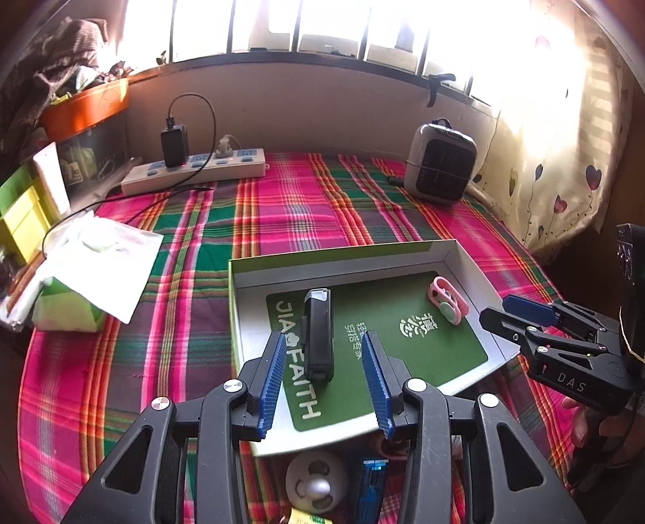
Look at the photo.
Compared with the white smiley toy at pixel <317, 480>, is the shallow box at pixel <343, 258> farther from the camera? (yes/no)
yes
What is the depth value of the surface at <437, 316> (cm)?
The surface at <437, 316> sits about 22.2cm away.
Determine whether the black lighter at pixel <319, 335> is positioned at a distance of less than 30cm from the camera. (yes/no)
yes
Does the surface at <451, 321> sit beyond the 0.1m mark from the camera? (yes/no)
yes
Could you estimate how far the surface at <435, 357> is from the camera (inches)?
Its depth is about 7.5in.
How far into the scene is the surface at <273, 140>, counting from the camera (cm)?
It's 48.2cm away.
